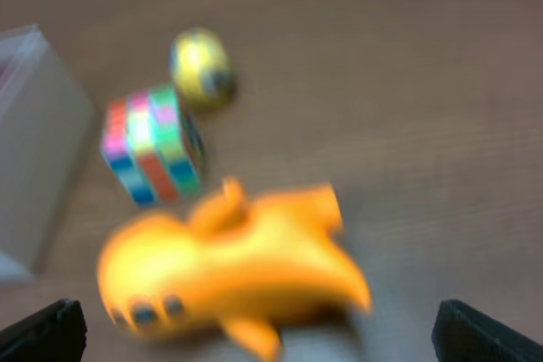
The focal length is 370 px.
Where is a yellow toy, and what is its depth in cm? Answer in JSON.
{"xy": [203, 75], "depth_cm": 32.0}
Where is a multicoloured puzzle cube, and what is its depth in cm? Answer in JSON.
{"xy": [151, 141], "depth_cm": 25.4}
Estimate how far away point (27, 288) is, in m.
0.270
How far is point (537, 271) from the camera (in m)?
0.197
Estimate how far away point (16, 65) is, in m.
0.348
